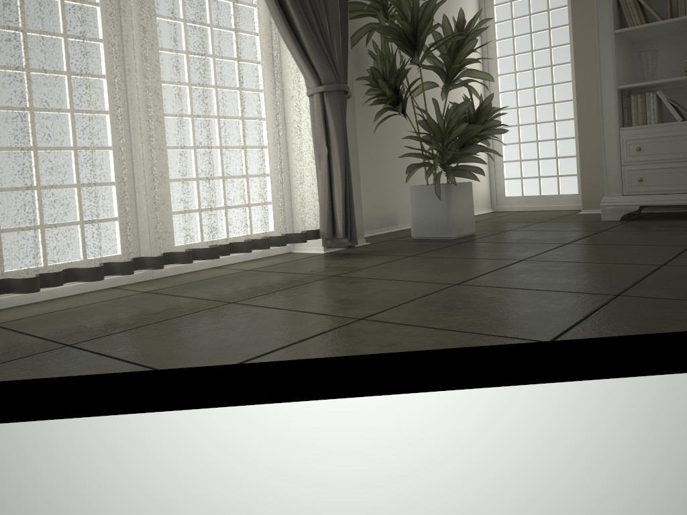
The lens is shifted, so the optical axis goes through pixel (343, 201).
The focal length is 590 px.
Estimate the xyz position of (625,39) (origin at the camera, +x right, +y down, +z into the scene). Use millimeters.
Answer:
(2086, -1196, 4379)

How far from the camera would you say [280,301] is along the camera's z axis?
218 centimetres

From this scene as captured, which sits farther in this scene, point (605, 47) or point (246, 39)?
point (605, 47)

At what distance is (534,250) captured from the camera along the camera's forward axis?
9.92 feet

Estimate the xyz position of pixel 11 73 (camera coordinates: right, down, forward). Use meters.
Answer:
(-1.21, -0.47, 2.15)

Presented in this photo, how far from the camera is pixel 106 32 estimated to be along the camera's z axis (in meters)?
2.45

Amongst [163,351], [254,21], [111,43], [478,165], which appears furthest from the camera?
[478,165]

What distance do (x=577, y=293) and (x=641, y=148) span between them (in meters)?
2.57

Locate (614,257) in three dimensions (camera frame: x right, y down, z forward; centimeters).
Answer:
(120, 25, 262)

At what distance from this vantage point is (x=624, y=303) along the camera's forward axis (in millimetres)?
1779

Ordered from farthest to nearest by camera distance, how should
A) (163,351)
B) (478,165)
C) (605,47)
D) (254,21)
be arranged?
(478,165)
(605,47)
(254,21)
(163,351)

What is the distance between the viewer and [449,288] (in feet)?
7.24

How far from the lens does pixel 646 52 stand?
13.7 ft

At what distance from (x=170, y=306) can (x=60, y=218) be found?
1.91ft

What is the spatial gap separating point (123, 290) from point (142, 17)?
47.8 inches

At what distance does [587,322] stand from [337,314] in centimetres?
74

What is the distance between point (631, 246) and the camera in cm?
292

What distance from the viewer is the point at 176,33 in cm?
269

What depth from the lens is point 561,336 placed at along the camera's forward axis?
1.49 m

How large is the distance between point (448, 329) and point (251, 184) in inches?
67.1

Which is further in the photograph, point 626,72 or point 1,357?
point 626,72

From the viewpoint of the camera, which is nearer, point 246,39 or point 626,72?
point 246,39

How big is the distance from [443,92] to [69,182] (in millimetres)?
2863
